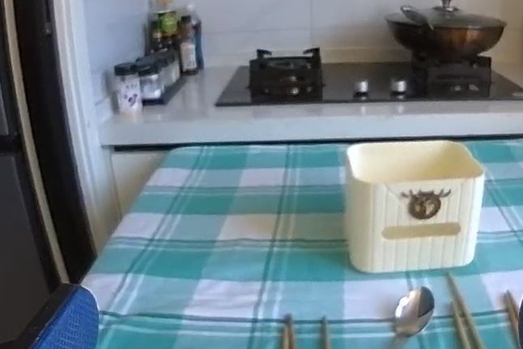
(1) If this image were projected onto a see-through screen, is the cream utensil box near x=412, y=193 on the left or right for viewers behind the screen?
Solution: Left.
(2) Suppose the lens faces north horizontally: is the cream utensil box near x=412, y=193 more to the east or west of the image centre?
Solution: East.
